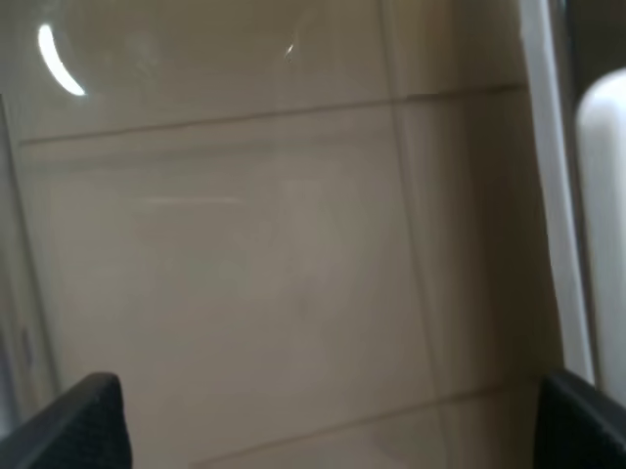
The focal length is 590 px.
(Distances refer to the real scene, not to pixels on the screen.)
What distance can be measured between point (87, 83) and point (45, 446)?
0.170 m

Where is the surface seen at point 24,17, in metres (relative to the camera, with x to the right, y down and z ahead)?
(-0.105, -0.079, 0.217)

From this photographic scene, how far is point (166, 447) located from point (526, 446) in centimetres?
17.1

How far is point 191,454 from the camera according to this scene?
0.814 ft

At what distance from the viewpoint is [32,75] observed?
0.721ft

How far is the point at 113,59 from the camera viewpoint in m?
0.227

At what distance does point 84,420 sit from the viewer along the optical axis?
0.314ft

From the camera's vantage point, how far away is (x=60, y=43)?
0.221m

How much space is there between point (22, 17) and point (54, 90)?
1.08 inches

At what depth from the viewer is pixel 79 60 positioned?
0.733 feet

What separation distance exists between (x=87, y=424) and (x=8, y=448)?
0.012 m

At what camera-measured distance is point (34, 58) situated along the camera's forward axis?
0.219m

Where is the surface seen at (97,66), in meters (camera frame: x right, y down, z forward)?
(-0.082, -0.063, 0.225)

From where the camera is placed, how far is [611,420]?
94mm

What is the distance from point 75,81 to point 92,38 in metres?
0.017

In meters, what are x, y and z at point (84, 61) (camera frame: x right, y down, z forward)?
(-0.086, -0.065, 0.224)

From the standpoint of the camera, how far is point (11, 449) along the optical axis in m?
0.087
